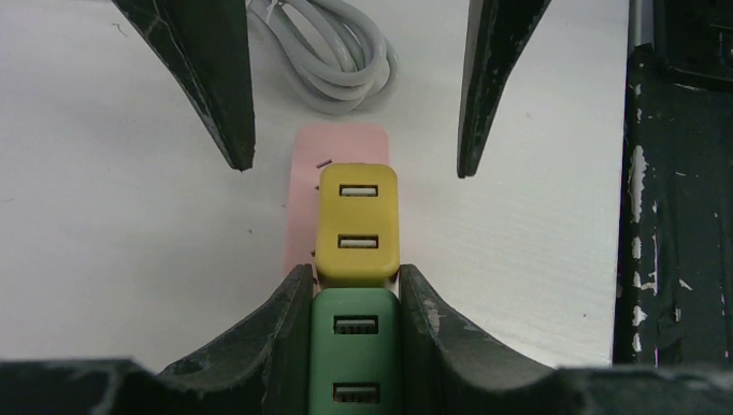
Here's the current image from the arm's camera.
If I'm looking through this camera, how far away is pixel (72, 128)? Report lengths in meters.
About 0.256 m.
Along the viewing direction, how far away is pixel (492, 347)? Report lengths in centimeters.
Roughly 8.4 cm from the viewpoint.
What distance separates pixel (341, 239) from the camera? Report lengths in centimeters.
Around 14.3 cm.
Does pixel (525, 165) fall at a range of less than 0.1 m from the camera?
No
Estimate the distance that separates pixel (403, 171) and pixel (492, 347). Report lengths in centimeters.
About 16.5 cm apart.
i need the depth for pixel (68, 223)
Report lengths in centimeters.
The camera is 22.8 cm from pixel (68, 223).
